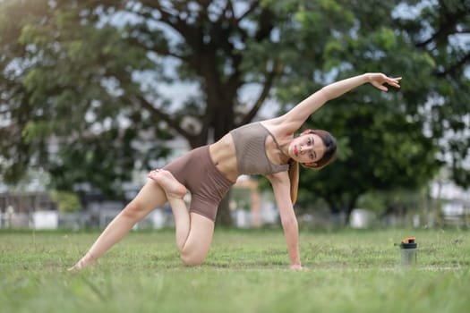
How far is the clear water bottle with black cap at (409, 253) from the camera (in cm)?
509.0
